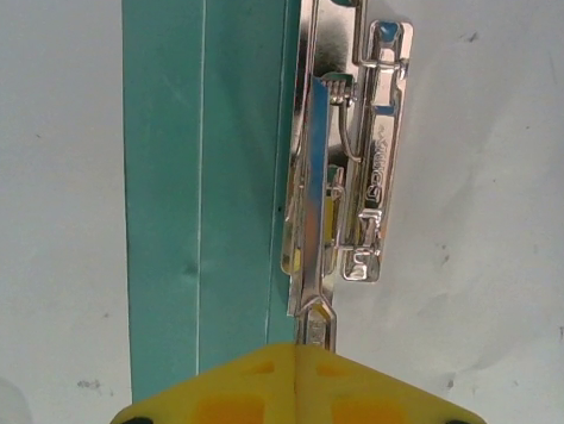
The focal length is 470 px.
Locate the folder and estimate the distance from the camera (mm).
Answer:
(200,94), 116 mm

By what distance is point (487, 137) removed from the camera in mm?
121

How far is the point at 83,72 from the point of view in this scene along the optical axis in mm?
114

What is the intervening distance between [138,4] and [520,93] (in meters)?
0.098

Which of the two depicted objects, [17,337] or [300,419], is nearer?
[300,419]

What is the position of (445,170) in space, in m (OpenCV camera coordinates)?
(0.044, -0.011, 0.123)

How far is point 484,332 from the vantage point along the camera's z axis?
0.451ft

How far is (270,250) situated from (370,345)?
1.66 inches

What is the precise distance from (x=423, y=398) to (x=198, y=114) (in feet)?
0.271

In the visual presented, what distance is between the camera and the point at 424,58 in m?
0.115

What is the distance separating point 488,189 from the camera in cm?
12.5

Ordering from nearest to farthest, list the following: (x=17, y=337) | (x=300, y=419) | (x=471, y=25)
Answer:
1. (x=300, y=419)
2. (x=471, y=25)
3. (x=17, y=337)

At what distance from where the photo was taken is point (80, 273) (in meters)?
0.130

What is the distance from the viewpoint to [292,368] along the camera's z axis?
80mm

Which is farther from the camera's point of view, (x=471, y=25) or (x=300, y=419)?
(x=471, y=25)

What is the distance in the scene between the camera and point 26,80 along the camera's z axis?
115 mm

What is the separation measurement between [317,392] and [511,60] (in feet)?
0.311

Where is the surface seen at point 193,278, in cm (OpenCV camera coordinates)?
(-2.4, 1.8, 13.1)
